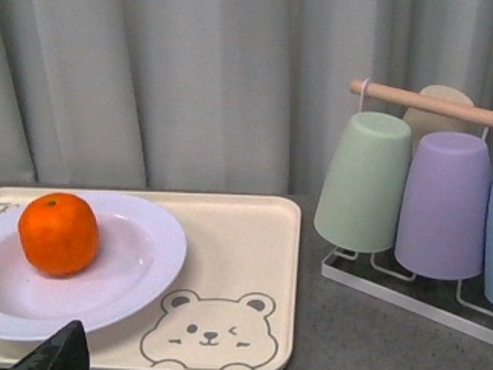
[request] I need the width of the orange. Report lengths in cm. Roughly is fine.
[reply] approximately 7 cm
